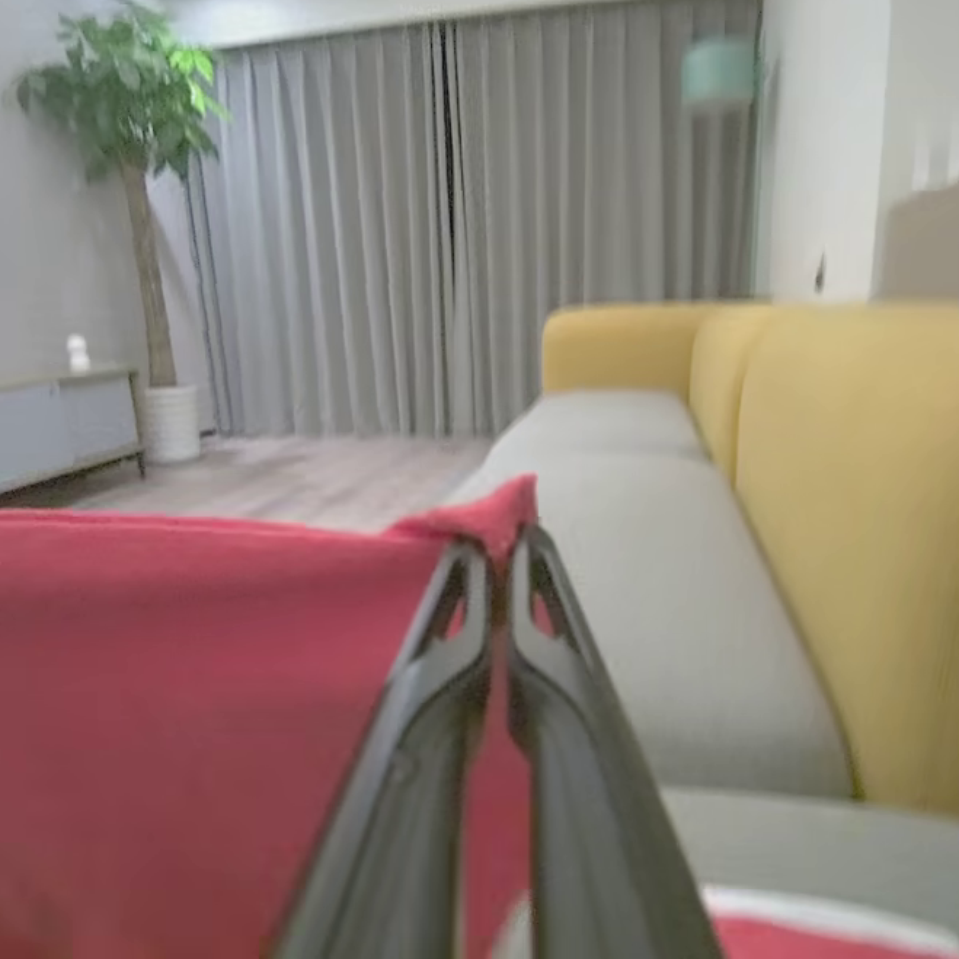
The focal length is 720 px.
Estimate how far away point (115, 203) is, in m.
3.381
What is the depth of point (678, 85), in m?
3.275
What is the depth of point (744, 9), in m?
3.149
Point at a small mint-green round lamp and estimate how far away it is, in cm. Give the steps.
Location: (721, 58)
Opposite edges: (683, 74), (757, 74)
Size in the image = 757 - 683 = 74 px
Physical size ≈ 28.2 cm
Distance = focal length × physical size / size in the image = 720 × 28.2 / 74 = 274.4 cm
